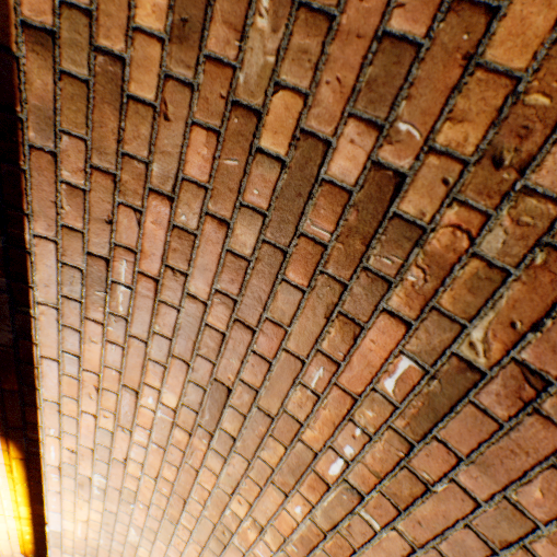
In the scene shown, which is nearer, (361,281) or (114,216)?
(361,281)

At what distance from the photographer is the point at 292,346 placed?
111 cm

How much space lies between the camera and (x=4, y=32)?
0.82 meters

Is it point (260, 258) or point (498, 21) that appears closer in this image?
point (498, 21)

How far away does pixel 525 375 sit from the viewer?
2.56 feet

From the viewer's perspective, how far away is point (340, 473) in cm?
120

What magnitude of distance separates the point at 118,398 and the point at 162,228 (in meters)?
0.95

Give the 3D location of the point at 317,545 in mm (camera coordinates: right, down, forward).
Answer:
(147, 1009, 1400)

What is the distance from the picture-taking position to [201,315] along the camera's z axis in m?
1.20

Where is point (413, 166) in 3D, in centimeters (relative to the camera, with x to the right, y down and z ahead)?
(29, -24, 75)

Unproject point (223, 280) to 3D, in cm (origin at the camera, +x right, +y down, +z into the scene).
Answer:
(-17, 0, 110)

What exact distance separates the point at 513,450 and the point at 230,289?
82 centimetres

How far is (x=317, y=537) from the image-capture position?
1.39 metres

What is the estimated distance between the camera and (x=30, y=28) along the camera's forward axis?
815 millimetres

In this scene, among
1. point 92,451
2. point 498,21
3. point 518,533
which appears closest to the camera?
point 498,21

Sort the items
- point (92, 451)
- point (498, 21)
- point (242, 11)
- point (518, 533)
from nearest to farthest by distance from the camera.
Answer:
point (498, 21) → point (242, 11) → point (518, 533) → point (92, 451)

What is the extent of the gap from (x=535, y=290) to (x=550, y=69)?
402mm

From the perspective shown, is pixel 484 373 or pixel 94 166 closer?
pixel 484 373

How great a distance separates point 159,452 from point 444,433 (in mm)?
1349

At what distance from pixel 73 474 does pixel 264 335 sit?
5.73 ft

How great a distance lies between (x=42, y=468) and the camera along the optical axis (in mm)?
2063

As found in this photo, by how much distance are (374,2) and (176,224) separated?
0.74 metres

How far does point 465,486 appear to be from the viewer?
941mm
